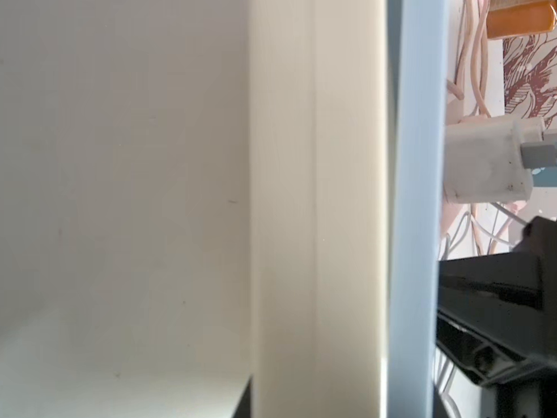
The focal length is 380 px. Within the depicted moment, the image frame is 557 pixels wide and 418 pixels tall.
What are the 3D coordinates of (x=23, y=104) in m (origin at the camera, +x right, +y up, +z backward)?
(-0.062, 0.025, -0.100)

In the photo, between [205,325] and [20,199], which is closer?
[20,199]

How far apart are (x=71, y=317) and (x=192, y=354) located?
47 mm

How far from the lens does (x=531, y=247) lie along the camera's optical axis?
188 millimetres

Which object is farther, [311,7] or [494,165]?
[494,165]

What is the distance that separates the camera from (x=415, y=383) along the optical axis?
63 mm

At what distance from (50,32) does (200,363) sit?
0.370 feet

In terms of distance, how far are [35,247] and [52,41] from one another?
4.9cm

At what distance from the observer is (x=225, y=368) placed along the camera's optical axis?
0.164 meters

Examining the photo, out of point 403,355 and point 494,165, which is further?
point 494,165

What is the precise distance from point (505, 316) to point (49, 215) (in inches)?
7.03

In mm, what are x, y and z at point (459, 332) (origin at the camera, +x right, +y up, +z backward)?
(95, -60, -200)

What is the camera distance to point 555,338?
15.9 centimetres

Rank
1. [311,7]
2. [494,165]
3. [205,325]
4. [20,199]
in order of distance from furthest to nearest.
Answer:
[494,165]
[205,325]
[20,199]
[311,7]

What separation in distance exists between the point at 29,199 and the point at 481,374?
20.7cm

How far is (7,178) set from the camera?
0.330 ft

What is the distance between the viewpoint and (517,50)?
0.612 m

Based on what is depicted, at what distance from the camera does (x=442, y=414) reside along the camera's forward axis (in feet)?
0.246

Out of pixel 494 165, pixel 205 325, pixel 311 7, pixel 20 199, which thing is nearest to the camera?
pixel 311 7

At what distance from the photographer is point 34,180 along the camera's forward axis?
0.104 meters

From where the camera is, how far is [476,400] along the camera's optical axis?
437 millimetres

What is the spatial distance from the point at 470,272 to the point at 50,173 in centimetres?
17.6

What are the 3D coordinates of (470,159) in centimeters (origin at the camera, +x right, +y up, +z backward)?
(13.3, 3.2, -24.7)
